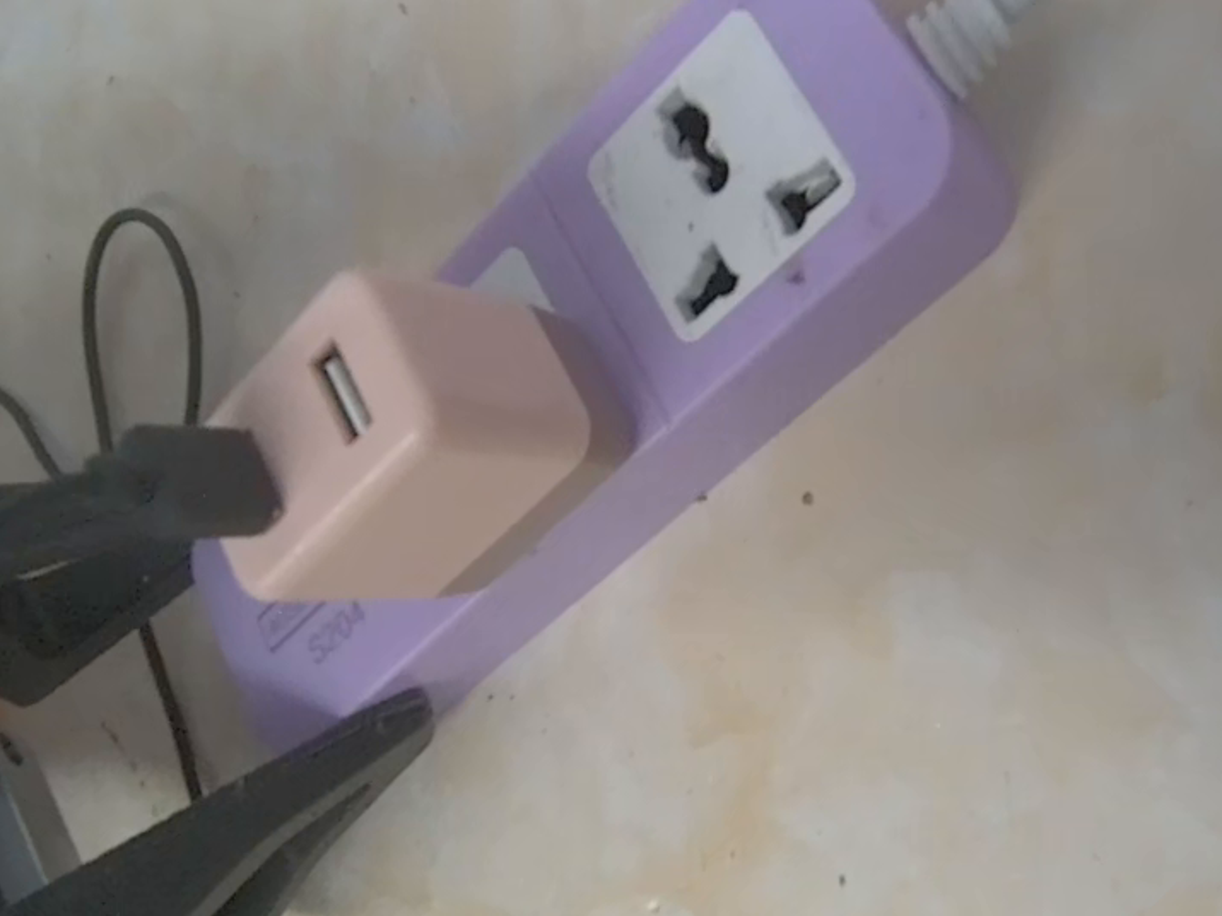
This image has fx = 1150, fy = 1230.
### What does the pink adapter at pixel [421, 436] measure across (cm)?
4.9

